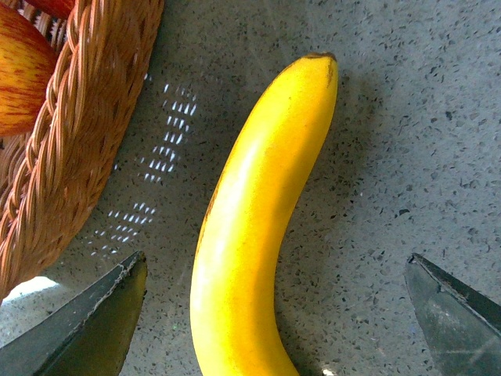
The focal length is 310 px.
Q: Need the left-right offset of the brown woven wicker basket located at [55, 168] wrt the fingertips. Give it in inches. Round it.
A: Left 3 inches
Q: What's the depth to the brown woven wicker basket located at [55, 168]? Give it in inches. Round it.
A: About 5 inches
